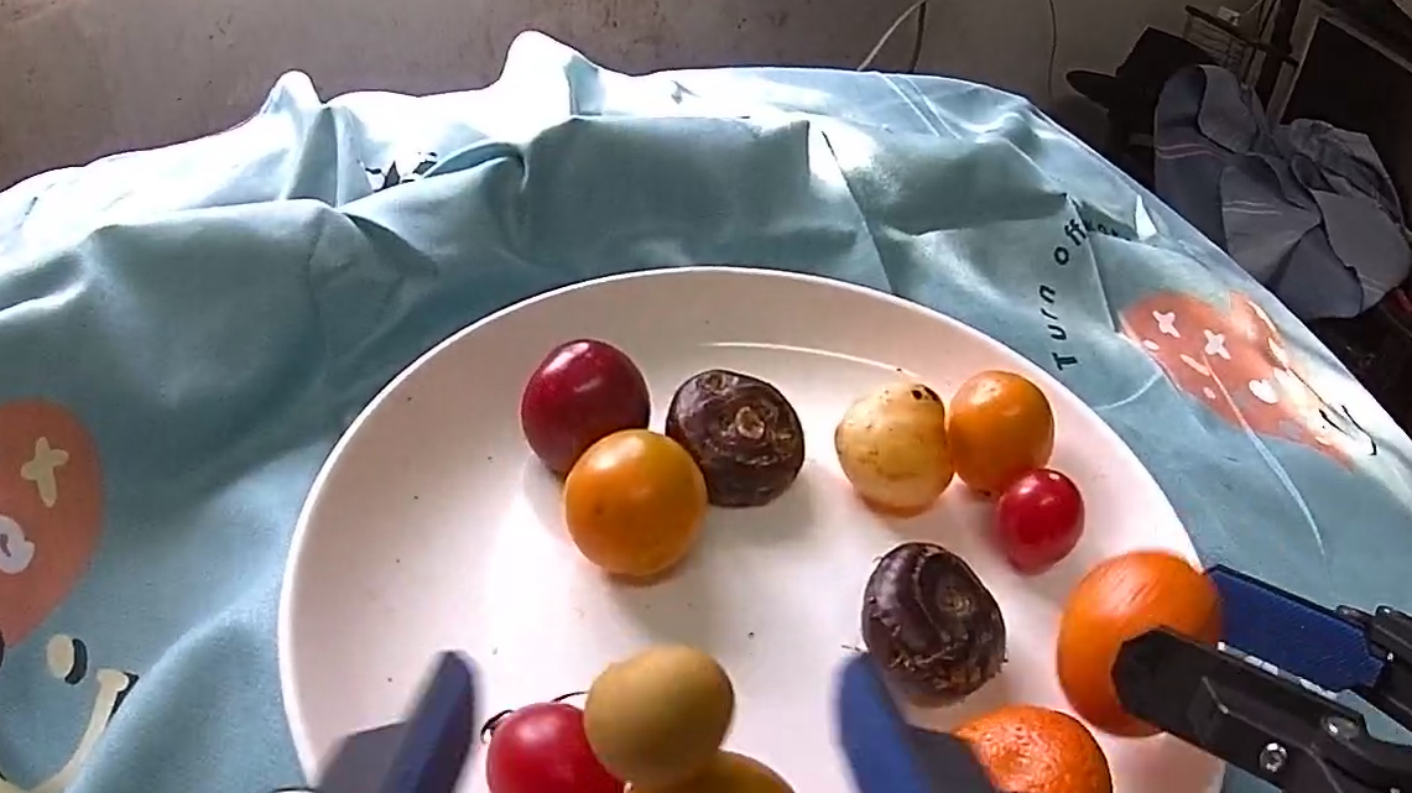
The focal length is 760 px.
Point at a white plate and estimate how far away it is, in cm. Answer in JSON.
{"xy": [430, 530], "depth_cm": 20.9}
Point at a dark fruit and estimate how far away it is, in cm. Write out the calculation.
Location: (739, 429)
Edges: (700, 374), (778, 496)
Size in pixels = sqrt((778 - 700)^2 + (496 - 374)^2) = 145 px
Physical size ≈ 4.4 cm
Distance = focal length * physical size / size in pixels = 760 * 4.4 / 145 = 23.1 cm
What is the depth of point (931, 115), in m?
0.47
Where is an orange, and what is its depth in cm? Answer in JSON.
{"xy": [1027, 747], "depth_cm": 14.2}
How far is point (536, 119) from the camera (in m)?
0.40
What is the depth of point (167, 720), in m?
0.16
